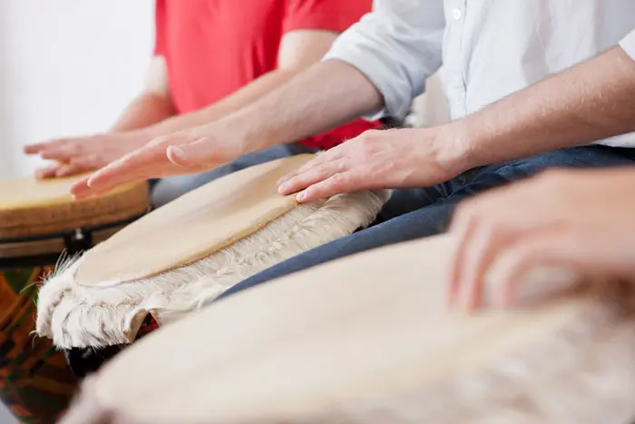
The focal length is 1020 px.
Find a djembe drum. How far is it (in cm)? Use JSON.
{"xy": [190, 255], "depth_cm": 95.4}
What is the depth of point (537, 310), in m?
0.672
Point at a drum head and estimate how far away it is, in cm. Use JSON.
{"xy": [191, 225], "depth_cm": 104.6}
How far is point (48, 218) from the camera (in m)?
1.222
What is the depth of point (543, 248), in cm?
66.6
